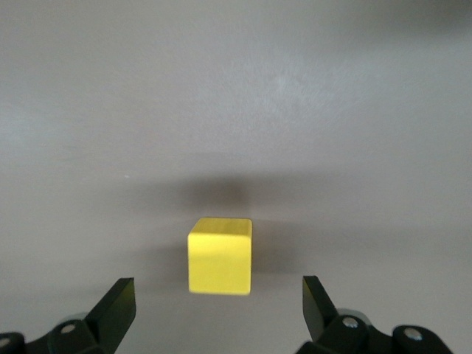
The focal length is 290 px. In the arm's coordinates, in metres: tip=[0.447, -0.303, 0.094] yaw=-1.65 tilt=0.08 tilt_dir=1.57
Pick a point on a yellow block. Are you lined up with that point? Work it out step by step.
Yellow block: pixel (220, 241)
Going straight down, the gripper lands at: (229, 245)
Gap right in the image ≈ -0.007 m
Gap up in the image ≈ 0.003 m
Image right, in the arm's axes = (cos(yaw), sin(yaw)) = (cos(-1.65), sin(-1.65)) = (-0.079, -0.997)
Image up, in the arm's axes = (-sin(yaw), cos(yaw)) = (0.997, -0.079)
Move = gap right × image right + gap up × image up = -0.007 × (-0.079, -0.997) + 0.003 × (0.997, -0.079) = (0.004, 0.007) m
New position = tip + move = (0.447, -0.303) + (0.004, 0.007) = (0.451, -0.296) m
Length of the move = √(0.004² + 0.007²) = 0.008 m
Lined up (within 0.02 m)? 0.008 < 0.02, so yes
